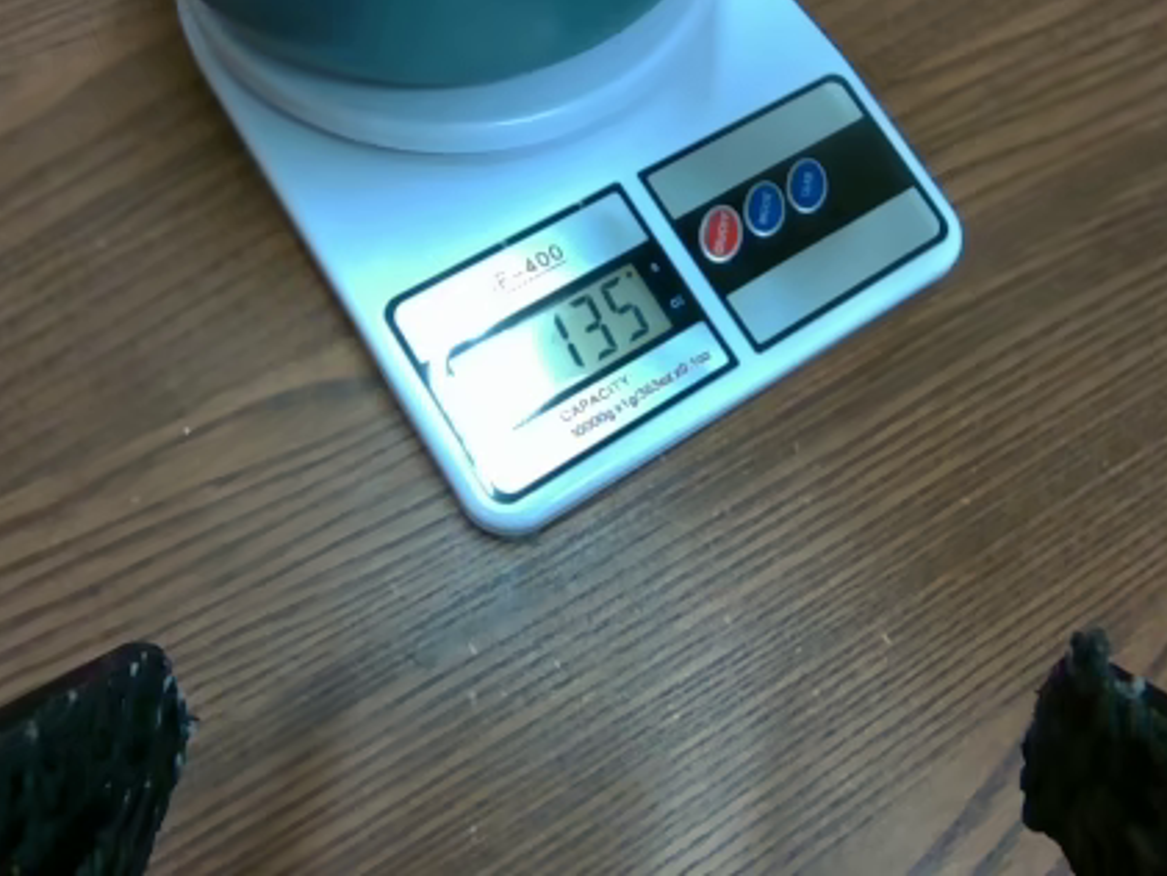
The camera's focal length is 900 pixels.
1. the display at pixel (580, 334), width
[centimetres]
That'd be about 2.0 centimetres.
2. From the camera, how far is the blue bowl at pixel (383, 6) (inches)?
About 6.5 inches.
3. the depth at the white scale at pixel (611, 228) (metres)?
Approximately 0.226 metres.
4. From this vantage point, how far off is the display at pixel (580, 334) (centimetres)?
It's roughly 21.8 centimetres from the lens.
